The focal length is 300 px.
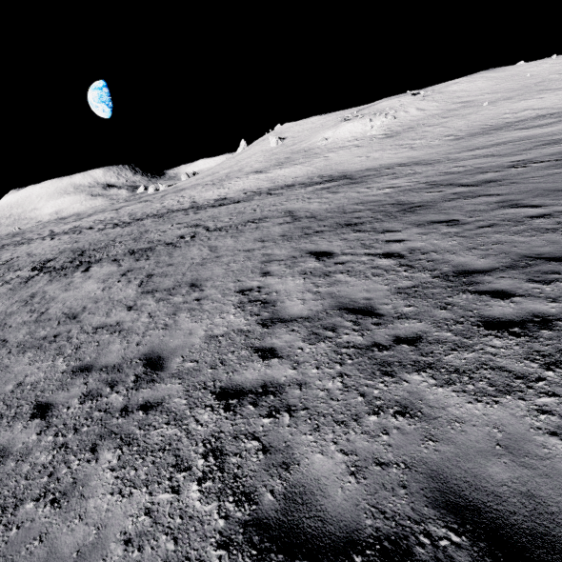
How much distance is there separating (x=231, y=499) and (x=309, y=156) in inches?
1893

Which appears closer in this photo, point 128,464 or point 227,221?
point 128,464

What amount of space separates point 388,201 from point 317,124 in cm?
6425

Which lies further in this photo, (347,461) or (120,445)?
(120,445)

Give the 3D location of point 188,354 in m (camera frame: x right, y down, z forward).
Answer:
(-1.81, 1.44, 5.99)

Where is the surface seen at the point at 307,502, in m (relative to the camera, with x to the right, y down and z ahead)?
(0.24, 2.04, 2.78)

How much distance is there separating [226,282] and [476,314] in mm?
6647

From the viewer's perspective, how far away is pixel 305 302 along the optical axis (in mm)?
6843

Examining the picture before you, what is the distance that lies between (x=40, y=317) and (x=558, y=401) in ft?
44.1

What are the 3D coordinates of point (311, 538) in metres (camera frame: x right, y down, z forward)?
(0.25, 2.13, 2.49)

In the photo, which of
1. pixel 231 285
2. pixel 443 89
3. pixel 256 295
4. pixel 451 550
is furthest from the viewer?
pixel 443 89

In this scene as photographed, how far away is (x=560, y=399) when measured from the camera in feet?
10.0

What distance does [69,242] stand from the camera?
31.0 metres

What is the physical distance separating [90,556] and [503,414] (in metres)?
4.23

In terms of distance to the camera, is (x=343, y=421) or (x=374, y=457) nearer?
(x=374, y=457)

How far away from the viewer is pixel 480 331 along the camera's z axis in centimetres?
438

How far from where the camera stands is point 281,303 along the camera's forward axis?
710 cm

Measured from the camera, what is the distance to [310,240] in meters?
11.4

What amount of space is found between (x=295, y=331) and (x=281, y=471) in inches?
112

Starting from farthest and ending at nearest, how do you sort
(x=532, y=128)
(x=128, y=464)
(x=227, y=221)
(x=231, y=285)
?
(x=532, y=128) > (x=227, y=221) > (x=231, y=285) > (x=128, y=464)

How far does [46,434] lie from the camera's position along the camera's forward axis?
15.7ft

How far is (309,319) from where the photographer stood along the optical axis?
6.09 metres

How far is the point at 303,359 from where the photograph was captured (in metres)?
4.87
